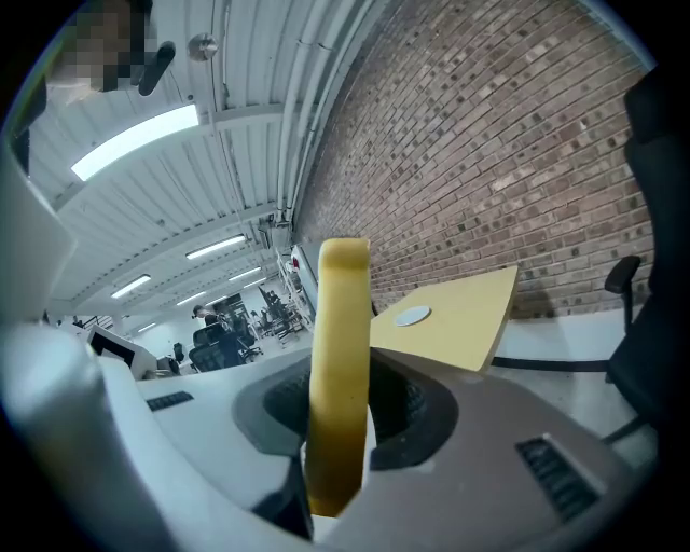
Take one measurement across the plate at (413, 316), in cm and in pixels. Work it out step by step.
Real span ≈ 15.2 cm
Opposite edges: (395, 323), (430, 308)
Span in pixels = √((430 - 395)² + (323 - 308)²) = 38 px
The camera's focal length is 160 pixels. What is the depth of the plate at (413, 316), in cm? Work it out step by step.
Depth = focal length · real span / span in pixels = 160 · 15.2 / 38 = 64.0 cm
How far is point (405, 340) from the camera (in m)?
0.48
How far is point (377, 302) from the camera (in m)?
2.00
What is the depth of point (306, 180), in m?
2.35
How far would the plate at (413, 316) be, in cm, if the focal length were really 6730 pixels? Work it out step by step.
Depth = focal length · real span / span in pixels = 6730 · 15.2 / 38 = 2692.0 cm
